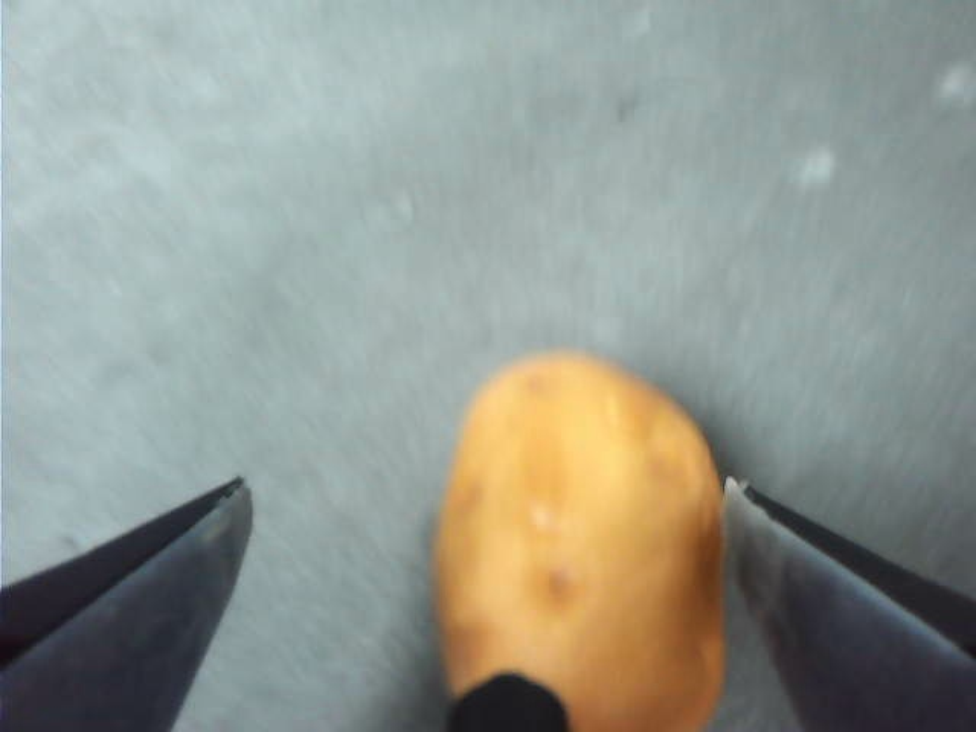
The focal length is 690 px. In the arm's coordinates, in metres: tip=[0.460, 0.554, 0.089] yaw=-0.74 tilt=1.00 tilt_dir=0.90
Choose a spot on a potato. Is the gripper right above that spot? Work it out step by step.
Potato: at (577, 552)
Going straight down, the gripper lands at: (509, 548)
Gap right in the image ≈ 0.013 m
Gap up in the image ≈ -0.002 m
Image right, in the arm's axes = (cos(yaw), sin(yaw)) = (cos(-0.74), sin(-0.74)) = (0.738, -0.674)
Image up, in the arm's axes = (-sin(yaw), cos(yaw)) = (0.674, 0.738)
Move = gap right * image right + gap up * image up = 0.013 * (0.738, -0.674) + (-0.002) * (0.674, 0.738) = (0.008, -0.010) m
Goal = tip + move = (0.460, 0.554) + (0.008, -0.010) = (0.468, 0.544) m
Length of the move = sqrt(0.008^2 + (-0.010)^2) = 0.013 m
Lined up (within 0.02 m)? 0.013 < 0.02, so yes
